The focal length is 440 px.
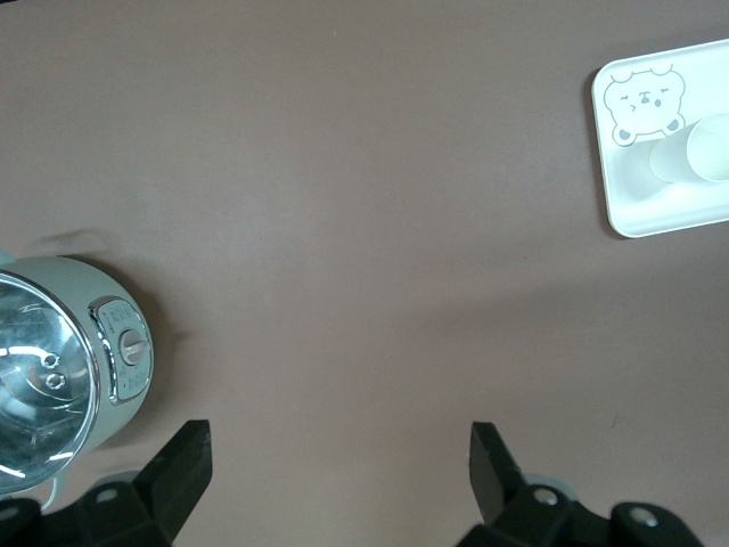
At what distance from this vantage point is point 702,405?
59.4 cm

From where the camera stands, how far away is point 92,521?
3.73 inches

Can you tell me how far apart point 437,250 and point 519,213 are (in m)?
0.12

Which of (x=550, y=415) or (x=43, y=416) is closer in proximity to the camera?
(x=43, y=416)

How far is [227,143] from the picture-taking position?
557 millimetres

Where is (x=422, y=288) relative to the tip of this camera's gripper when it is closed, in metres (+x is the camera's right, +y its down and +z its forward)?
(0.080, -0.049, 0.412)

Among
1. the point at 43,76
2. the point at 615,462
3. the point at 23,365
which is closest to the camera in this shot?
the point at 23,365

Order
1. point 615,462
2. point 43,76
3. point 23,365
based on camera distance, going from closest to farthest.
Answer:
point 23,365 → point 43,76 → point 615,462

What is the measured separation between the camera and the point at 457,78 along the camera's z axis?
1.808ft

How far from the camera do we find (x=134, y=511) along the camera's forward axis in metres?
0.10

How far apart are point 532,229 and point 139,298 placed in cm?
52.0

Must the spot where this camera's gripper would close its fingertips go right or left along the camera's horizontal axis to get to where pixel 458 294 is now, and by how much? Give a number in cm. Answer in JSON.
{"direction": "right", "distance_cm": 12.8}

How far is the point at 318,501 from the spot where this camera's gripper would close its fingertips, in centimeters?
50.7

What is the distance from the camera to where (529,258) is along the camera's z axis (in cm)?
57.3

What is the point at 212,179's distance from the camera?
22.10 inches

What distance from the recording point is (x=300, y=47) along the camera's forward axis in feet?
1.79

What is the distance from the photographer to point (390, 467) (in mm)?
600

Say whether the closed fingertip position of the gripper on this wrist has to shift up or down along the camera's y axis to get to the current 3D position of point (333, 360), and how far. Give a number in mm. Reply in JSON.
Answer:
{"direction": "down", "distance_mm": 46}

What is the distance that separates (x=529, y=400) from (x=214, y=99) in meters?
0.57

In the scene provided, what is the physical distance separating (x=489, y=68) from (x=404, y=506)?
0.59m

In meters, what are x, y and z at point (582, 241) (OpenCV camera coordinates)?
(0.279, -0.049, 0.572)

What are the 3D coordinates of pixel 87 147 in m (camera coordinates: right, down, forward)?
(-0.357, -0.166, 0.556)

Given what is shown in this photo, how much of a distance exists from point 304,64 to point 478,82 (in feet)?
0.72

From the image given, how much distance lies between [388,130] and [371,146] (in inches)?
1.15

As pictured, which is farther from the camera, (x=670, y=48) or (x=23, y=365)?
(x=670, y=48)

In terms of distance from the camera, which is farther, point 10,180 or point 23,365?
point 10,180

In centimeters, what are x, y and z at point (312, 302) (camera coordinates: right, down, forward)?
(-7.2, 3.1, 57.7)
